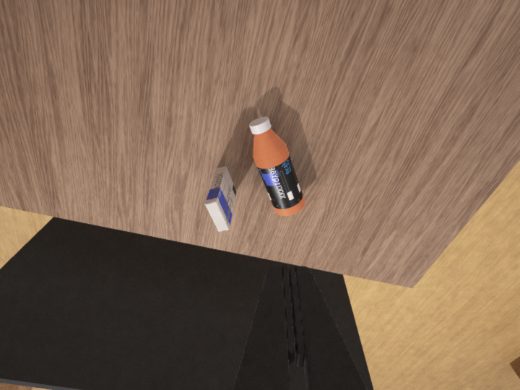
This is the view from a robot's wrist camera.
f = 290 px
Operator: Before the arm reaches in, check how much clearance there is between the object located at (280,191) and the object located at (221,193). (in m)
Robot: 0.056 m.
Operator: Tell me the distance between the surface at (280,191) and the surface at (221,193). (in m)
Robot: 0.092 m.
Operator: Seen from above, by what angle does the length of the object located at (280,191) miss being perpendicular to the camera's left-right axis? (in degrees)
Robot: 23°.
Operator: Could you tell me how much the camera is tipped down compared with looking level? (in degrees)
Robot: 57°.
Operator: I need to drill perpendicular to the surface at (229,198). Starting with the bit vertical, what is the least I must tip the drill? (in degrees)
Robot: 90°.
